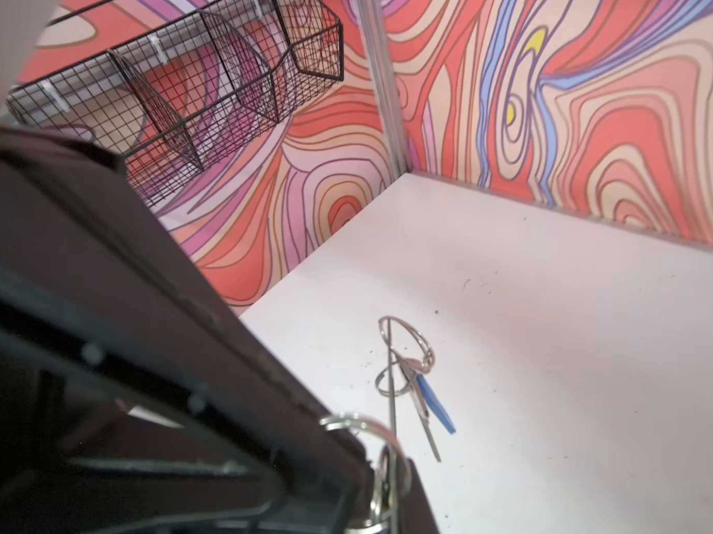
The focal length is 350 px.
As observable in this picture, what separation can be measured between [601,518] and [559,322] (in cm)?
21.0

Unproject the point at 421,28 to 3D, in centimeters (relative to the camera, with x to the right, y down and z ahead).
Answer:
(12.0, -40.0, 63.2)

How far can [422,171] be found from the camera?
0.831 meters

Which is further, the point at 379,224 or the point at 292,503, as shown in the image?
the point at 379,224

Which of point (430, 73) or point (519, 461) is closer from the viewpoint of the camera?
point (519, 461)

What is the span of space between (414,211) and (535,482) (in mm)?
492

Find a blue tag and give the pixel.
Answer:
(435,405)

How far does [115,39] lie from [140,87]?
52mm

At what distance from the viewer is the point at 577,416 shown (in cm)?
35.5

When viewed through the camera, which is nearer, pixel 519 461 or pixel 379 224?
pixel 519 461

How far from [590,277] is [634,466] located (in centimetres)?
24.0

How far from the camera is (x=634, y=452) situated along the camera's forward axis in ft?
1.038

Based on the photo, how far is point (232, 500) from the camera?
6.1 cm

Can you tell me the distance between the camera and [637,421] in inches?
13.09

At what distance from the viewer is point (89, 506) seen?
0.062 metres

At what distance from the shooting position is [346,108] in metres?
0.721

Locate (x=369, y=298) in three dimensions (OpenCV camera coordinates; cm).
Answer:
(2.3, 5.1, 57.3)

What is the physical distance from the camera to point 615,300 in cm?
43.3
